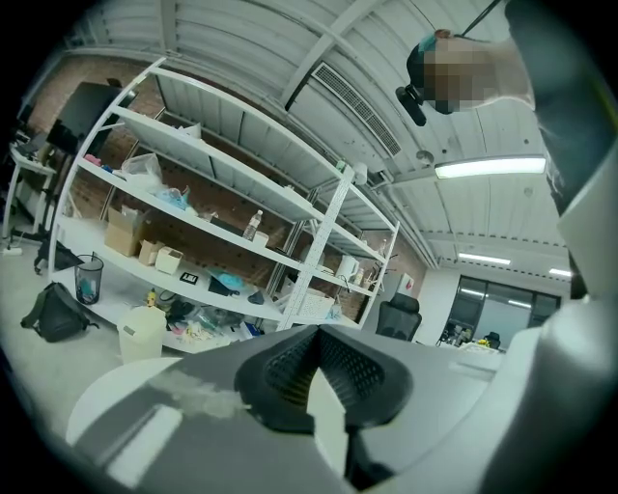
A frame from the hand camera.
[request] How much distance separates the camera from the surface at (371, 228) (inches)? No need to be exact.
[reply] 77 inches
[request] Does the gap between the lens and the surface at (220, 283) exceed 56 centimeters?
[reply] yes
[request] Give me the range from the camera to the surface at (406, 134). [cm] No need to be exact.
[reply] 131 centimeters
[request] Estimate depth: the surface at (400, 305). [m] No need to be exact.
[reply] 1.44 meters
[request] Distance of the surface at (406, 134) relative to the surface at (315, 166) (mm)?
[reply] 1292 millimeters
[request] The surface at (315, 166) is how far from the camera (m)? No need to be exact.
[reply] 1.19 meters
